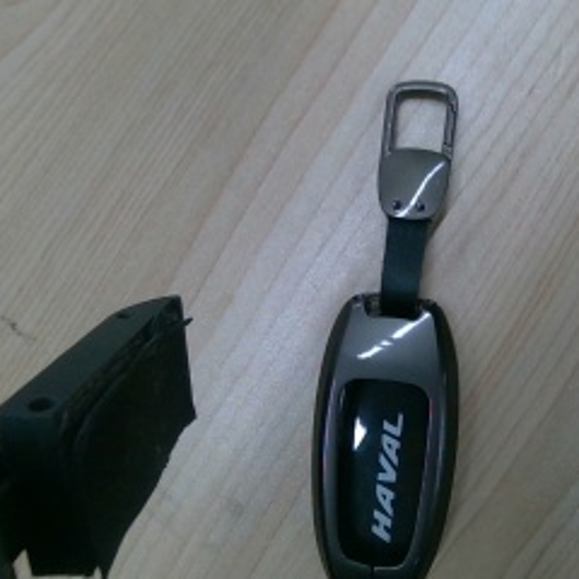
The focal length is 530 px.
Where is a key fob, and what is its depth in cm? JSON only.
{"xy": [384, 440], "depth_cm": 15.1}
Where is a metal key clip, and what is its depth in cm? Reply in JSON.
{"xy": [413, 167], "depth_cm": 15.0}
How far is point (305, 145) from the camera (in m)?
0.165
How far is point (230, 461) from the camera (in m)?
0.173
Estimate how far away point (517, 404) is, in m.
0.157
